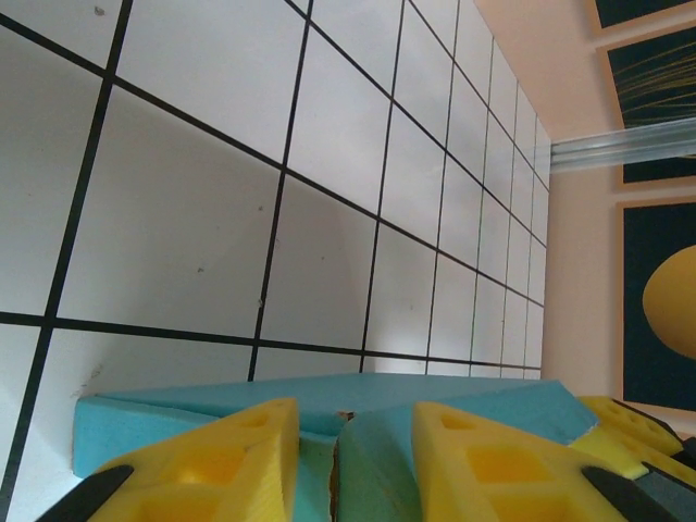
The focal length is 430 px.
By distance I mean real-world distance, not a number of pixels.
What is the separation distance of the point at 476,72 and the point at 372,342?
348 millimetres

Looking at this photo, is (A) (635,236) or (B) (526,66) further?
(A) (635,236)

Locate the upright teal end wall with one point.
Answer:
(326, 397)

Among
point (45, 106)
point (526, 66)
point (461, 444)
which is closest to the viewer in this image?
point (461, 444)

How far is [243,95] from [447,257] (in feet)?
0.855

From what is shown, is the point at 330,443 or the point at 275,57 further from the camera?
the point at 275,57

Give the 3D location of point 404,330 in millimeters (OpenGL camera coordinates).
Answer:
(48, -55, -354)

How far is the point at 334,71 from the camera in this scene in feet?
0.943

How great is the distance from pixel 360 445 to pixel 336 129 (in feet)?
0.781

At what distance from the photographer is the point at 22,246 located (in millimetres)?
151

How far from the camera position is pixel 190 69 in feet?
0.668

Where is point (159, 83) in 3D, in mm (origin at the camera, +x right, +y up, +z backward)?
(-84, 81, -191)

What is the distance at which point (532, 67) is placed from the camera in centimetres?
57.8

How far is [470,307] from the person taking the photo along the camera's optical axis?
463 millimetres

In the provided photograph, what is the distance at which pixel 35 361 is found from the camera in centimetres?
15.3

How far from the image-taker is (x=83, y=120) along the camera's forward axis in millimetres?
166

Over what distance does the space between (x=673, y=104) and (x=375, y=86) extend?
0.549 meters

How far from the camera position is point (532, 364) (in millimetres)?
650
